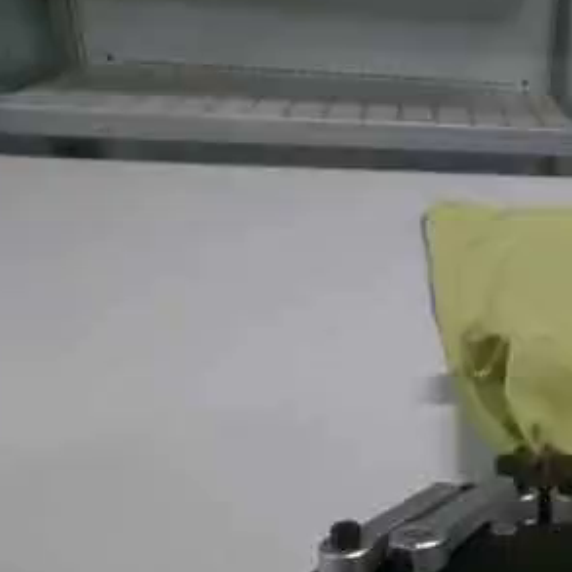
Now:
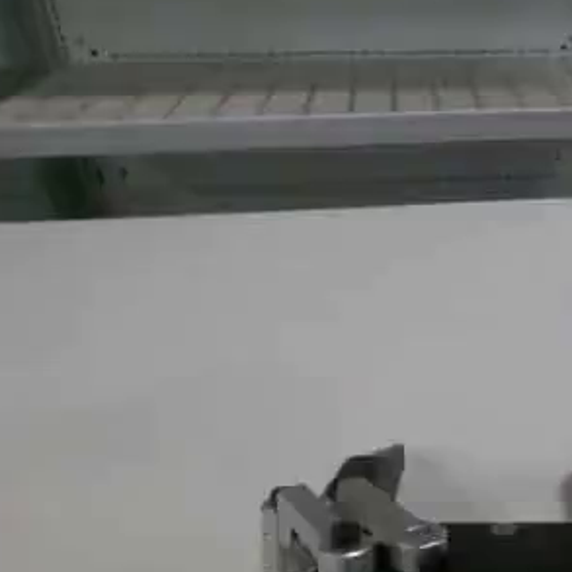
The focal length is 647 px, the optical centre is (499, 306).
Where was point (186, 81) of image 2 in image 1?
[187, 85]
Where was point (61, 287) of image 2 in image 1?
[61, 196]
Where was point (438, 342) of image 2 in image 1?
[325, 243]
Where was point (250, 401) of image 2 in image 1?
[183, 260]
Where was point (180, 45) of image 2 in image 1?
[187, 57]
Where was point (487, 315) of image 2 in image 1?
[367, 232]
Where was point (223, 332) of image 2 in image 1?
[174, 227]
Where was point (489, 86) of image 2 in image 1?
[450, 108]
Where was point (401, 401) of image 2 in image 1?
[286, 268]
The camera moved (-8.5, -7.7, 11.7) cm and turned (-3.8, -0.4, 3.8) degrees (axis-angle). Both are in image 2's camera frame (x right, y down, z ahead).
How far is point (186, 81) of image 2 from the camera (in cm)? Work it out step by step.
Match in image 1: (187, 85)
Lens distortion: small
Corrected for the turn = (187, 85) rotated by (3.8, 0.4, -3.8) degrees = (169, 59)
Disparity in y = 59 - 81 = -22 px
Pixels from centre = 59 - 306 = -247 px
Depth = (focal length × move down - pixels from centre × move ahead) / disparity = (647 × (-7.7) - (-247) × 11.7) / (-22) = (-4981.9 - (-2889.9)) / (-22) = -2092 / (-22) = 95.1 cm
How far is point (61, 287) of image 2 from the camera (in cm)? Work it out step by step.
Match in image 1: (61, 196)
Lens distortion: small
Corrected for the turn = (61, 196) rotated by (3.8, 0.4, -3.8) degrees = (55, 181)
Disparity in y = 181 - 287 = -106 px
Pixels from centre = 181 - 306 = -125 px
Depth = (focal length × move down - pixels from centre × move ahead) / disparity = (647 × (-7.7) - (-125) × 11.7) / (-106) = (-4981.9 - (-1462.5)) / (-106) = -3519.4 / (-106) = 33.2 cm
